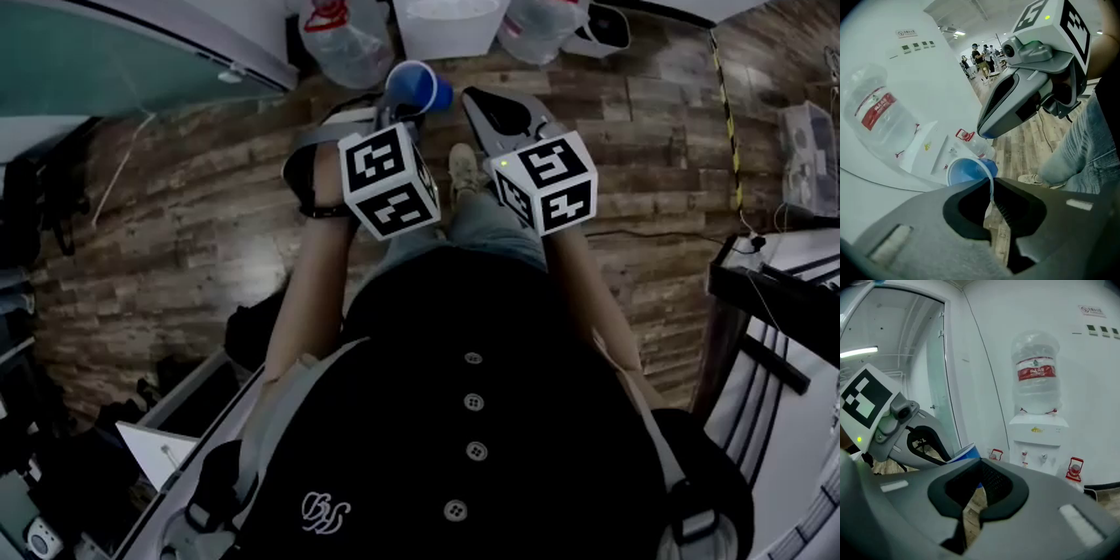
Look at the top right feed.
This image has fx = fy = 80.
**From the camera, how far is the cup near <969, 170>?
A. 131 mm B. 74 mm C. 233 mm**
A

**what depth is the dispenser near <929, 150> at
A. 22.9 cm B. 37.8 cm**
B

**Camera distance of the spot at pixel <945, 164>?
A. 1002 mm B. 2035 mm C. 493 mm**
C

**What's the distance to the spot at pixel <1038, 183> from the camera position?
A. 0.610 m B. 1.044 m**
A

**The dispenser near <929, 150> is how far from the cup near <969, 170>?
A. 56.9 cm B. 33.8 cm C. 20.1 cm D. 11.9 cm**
B

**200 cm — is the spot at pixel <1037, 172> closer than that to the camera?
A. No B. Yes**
B

